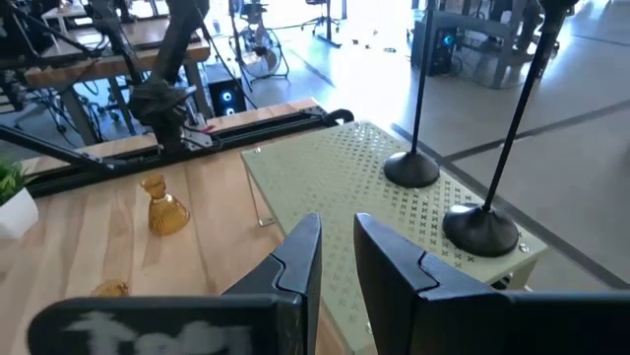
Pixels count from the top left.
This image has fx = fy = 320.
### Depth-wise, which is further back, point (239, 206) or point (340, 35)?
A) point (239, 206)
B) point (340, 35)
B

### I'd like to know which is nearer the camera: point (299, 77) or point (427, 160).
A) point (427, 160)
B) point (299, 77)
A

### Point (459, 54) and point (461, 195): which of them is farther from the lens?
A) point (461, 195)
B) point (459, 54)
B

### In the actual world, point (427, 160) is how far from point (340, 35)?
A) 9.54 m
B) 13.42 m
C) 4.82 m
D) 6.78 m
C

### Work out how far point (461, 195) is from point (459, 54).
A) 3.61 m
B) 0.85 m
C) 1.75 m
A

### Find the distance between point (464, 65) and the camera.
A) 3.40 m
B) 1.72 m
A

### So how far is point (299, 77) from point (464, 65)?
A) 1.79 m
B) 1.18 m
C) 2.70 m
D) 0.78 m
A

